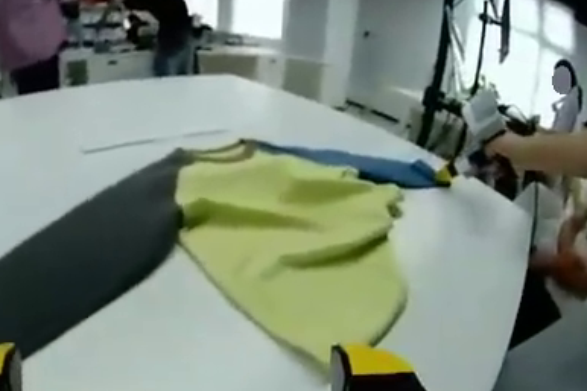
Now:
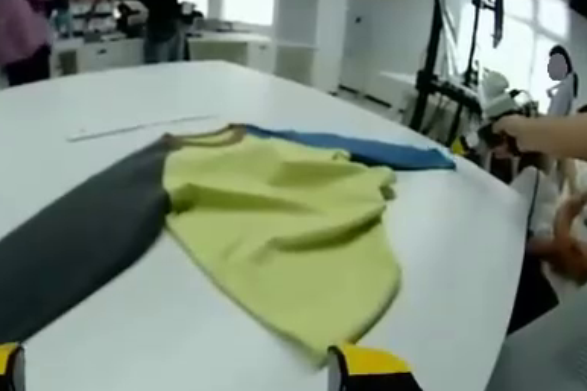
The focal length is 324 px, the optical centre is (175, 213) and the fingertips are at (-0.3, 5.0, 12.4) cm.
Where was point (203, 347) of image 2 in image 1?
[214, 359]
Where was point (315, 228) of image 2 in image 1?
[324, 246]
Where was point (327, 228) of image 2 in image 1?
[336, 246]
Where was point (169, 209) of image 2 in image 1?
[182, 223]
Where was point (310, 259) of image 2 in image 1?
[319, 276]
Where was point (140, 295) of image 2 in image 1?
[153, 308]
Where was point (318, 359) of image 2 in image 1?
[327, 374]
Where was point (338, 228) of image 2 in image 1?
[346, 246]
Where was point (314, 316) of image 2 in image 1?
[322, 331]
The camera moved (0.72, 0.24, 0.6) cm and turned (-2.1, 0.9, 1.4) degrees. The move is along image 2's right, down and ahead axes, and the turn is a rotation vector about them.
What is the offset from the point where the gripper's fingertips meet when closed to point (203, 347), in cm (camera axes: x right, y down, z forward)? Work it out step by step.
Match in image 1: (214, 359)
Lens distortion: too large to triangulate
Depth by eye ≈ 19.4 cm
Right of the camera ≈ 1.8 cm
Down from the camera ≈ 8.6 cm
Offset = (right, down, depth) - fingertips = (1.8, 8.6, 19.4) - (-0.3, 5.0, 12.4) = (2.1, 3.6, 7.0) cm
If I closed now, would that point be between the fingertips? no
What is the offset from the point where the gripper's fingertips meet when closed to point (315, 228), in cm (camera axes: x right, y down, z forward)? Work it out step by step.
Match in image 1: (324, 246)
Lens distortion: too large to triangulate
Depth by eye ≈ 27.8 cm
Right of the camera ≈ 12.9 cm
Down from the camera ≈ 1.4 cm
Offset = (right, down, depth) - fingertips = (12.9, 1.4, 27.8) - (-0.3, 5.0, 12.4) = (13.2, -3.6, 15.4) cm
If I closed now, would that point be between the fingertips? no
